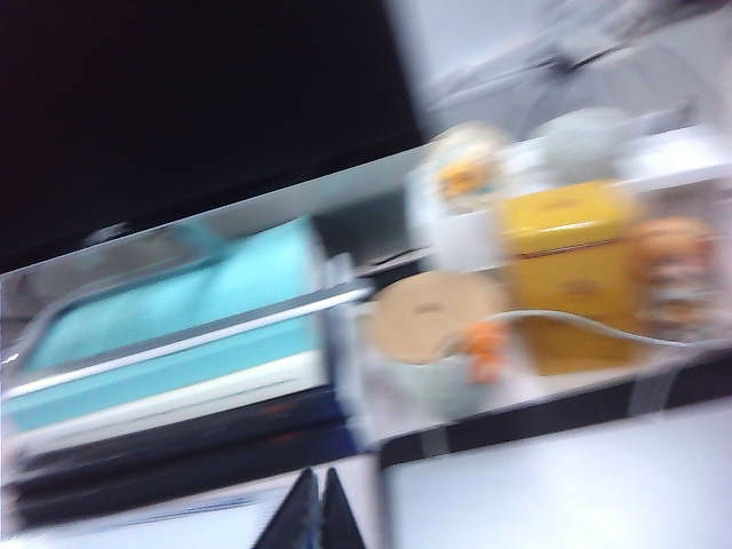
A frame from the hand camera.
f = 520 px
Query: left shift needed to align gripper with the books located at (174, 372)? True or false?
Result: true
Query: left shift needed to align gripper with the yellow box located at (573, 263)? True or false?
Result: false
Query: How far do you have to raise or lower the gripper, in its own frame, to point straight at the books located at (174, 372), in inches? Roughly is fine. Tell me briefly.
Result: You'd move 8 inches down.
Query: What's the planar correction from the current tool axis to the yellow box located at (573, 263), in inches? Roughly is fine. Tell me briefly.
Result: The gripper should go 6 inches right and 4 inches down.
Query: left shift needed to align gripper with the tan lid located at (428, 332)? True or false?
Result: false
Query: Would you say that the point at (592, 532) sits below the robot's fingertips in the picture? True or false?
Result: True.
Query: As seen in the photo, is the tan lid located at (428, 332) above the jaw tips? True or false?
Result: True.
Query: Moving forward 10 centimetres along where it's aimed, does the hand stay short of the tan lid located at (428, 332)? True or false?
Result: true
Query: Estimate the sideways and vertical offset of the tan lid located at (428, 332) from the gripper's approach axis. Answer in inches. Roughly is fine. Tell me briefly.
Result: Go 2 inches right and 6 inches down.
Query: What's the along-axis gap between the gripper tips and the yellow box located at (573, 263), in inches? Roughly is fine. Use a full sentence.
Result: The fingertips would draw even with the yellow box located at (573, 263) after a forward move of 10 inches.
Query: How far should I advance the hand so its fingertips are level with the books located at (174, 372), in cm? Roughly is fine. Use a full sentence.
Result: Along the tool axis, the books located at (174, 372) sits beyond the tool tip by 24 centimetres.
